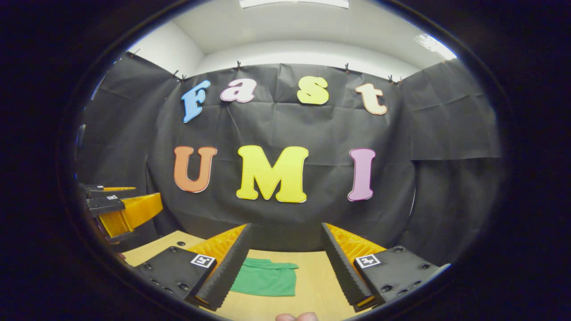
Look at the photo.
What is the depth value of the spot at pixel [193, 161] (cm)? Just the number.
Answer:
69.9
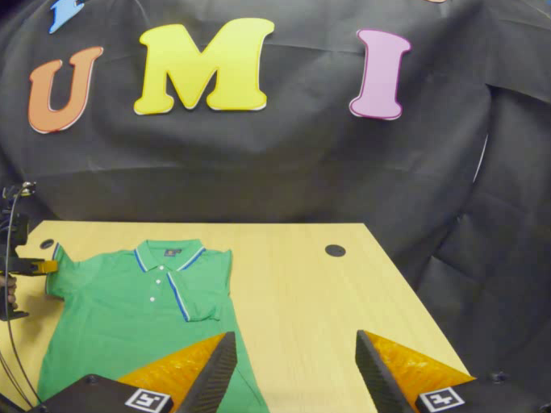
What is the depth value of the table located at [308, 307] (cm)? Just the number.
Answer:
44.9
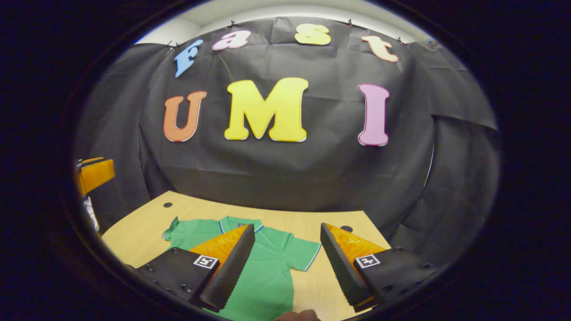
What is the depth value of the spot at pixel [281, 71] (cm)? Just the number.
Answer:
49.9
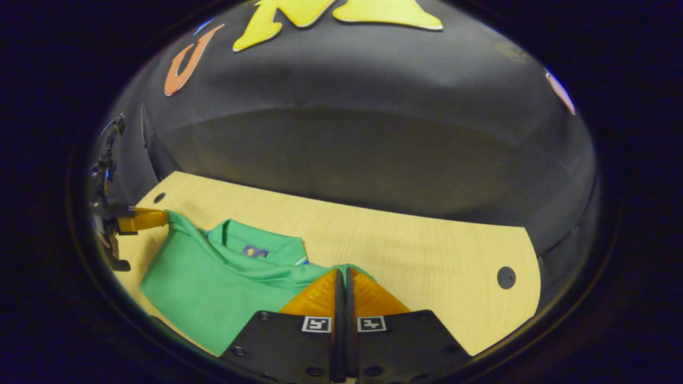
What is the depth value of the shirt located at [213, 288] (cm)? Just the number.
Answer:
14.7
